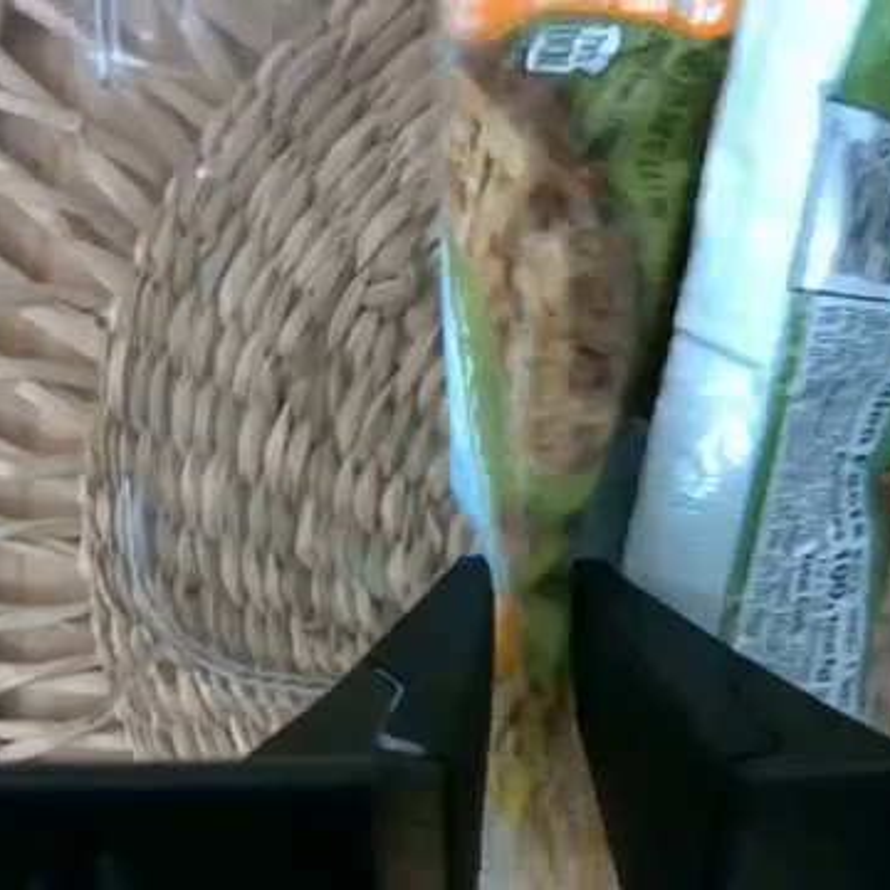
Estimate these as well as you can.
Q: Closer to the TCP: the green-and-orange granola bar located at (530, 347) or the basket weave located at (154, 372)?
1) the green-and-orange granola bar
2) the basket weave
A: 1
